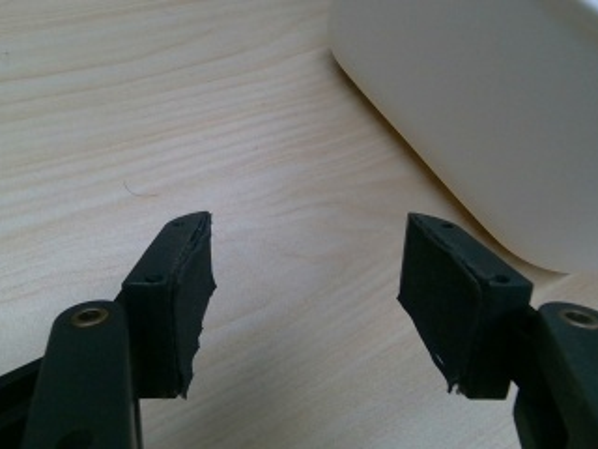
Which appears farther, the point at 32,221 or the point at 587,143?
the point at 32,221

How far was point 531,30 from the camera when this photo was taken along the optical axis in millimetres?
114

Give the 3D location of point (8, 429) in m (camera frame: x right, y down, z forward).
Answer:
(-0.044, 0.031, 0.058)

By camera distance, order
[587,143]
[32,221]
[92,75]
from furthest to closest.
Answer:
[92,75]
[32,221]
[587,143]

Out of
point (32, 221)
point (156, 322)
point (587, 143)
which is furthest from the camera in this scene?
point (32, 221)

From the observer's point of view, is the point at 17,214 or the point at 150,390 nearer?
the point at 150,390

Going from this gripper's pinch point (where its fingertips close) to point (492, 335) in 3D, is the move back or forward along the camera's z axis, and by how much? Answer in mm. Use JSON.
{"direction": "back", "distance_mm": 40}

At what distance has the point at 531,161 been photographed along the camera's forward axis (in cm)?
13.3

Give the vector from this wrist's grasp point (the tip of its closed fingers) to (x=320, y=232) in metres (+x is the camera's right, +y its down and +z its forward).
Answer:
(0.005, -0.004, 0.044)

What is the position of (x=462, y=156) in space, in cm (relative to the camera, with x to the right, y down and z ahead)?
(6.1, -2.6, 15.6)

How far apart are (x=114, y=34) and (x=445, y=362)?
8.09 inches

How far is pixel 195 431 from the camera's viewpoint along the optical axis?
0.116 meters

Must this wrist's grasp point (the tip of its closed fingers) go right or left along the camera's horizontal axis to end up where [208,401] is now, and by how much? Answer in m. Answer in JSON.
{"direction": "left", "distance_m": 0.030}

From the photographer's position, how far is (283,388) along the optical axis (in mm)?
126

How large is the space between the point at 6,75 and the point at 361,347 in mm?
187

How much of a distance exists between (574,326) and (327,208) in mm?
105

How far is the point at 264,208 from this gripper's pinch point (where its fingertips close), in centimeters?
5.0

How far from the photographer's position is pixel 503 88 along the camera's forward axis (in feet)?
0.427

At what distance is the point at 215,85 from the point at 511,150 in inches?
5.03

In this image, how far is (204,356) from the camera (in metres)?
0.127

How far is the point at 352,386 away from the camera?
13.1 centimetres

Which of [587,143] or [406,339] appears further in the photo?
[406,339]

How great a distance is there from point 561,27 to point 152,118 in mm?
146

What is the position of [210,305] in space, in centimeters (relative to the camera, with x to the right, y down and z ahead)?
(-3.0, 2.7, 13.6)

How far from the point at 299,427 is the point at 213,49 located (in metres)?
0.175

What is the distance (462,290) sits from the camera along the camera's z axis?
7.8cm

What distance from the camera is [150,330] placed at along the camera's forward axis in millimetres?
72
